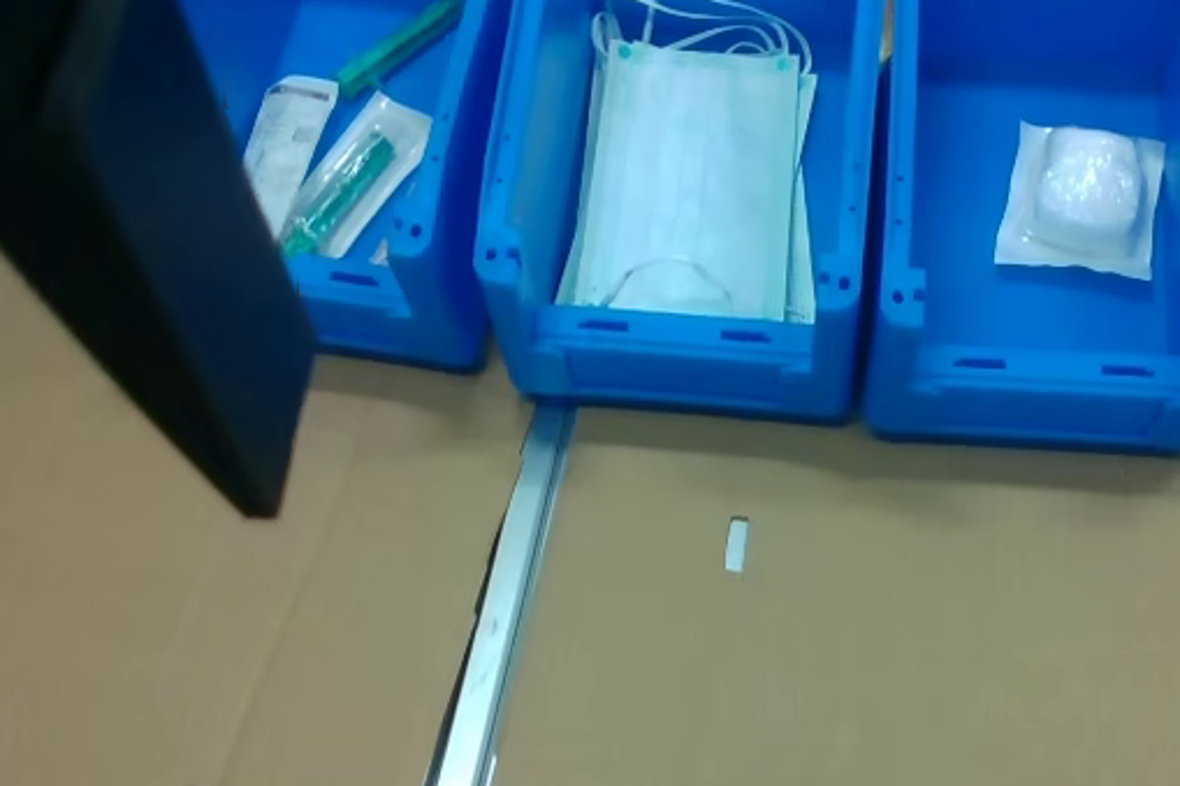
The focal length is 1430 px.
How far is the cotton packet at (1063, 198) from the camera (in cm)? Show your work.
Actual size ≈ 6.8 cm
Opposite edges: (1009, 192), (1156, 209)
Size in pixels = sqrt((1156 - 1009)^2 + (209 - 192)^2) = 148 px
Depth = focal length * actual size / size in pixels = 1430 * 6.8 / 148 = 65.7 cm
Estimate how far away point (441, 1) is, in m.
0.745
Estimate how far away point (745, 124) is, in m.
0.694
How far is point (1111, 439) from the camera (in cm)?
61.3
